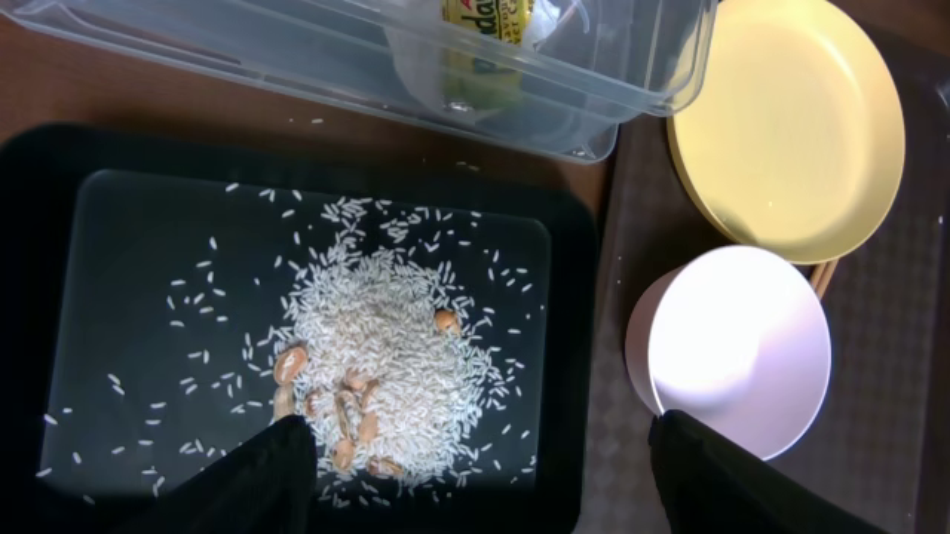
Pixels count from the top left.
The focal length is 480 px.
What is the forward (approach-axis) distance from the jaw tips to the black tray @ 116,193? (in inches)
6.2 in

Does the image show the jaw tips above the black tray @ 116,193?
no

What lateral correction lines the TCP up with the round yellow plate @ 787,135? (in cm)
21.7 cm to the right

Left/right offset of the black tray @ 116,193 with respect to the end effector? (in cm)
18.0 cm to the left

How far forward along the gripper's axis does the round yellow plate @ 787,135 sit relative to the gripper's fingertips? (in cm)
27.2 cm

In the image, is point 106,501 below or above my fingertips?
below

